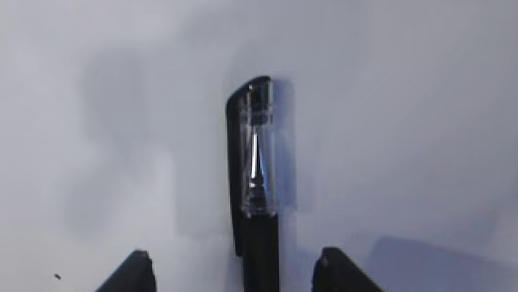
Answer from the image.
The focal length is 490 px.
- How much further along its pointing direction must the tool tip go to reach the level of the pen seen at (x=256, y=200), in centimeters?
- About 1.5 cm, forward only.
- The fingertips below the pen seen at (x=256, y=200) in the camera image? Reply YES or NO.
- YES.
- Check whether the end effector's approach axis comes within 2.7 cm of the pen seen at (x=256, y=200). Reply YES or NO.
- YES
